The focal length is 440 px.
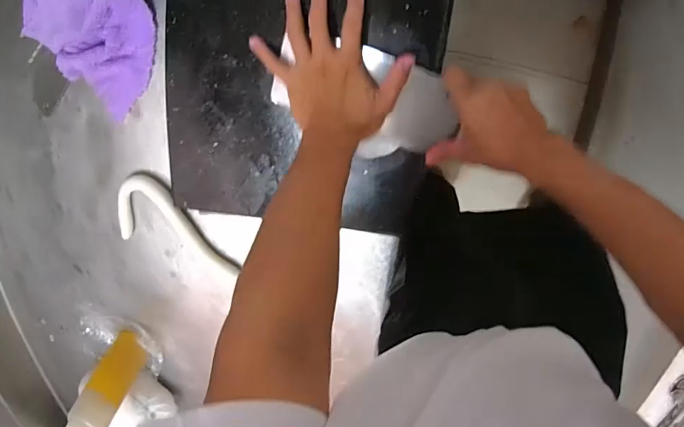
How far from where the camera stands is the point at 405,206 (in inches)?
21.13

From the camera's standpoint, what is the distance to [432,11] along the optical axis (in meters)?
0.405

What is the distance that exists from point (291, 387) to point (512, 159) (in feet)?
0.904

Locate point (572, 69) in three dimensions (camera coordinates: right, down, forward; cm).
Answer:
(64.0, -42.7, 107.2)

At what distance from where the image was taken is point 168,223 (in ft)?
1.925

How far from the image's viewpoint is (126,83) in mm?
499

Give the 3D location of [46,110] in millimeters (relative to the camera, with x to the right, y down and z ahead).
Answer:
(-446, -168, 537)

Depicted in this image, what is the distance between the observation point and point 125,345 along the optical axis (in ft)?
2.335

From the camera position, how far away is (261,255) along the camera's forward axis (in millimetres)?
297

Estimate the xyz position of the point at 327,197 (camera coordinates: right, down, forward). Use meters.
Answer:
(-0.012, -0.013, 0.366)

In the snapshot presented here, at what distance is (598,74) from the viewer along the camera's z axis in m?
1.041

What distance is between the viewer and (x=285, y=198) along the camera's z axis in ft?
1.106

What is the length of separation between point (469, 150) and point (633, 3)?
0.835 meters

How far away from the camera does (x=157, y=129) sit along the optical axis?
0.510 m
